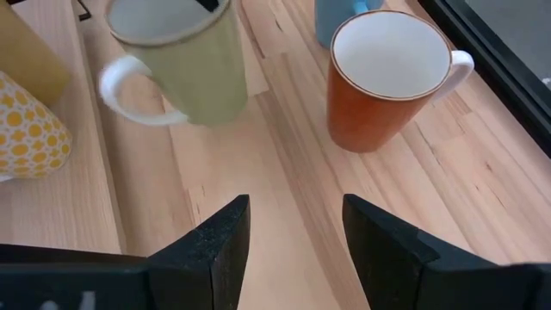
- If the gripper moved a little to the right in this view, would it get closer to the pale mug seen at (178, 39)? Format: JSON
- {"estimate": "no"}
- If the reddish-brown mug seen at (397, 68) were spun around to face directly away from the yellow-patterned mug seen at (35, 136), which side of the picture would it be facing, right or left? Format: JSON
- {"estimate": "right"}
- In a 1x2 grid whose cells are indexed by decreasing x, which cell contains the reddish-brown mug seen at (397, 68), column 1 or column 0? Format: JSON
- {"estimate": "column 0"}
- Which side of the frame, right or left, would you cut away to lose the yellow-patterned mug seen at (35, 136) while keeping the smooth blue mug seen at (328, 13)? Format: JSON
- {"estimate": "left"}
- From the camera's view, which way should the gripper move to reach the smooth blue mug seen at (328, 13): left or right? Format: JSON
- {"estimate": "right"}
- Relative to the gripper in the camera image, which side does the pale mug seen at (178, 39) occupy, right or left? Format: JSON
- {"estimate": "left"}
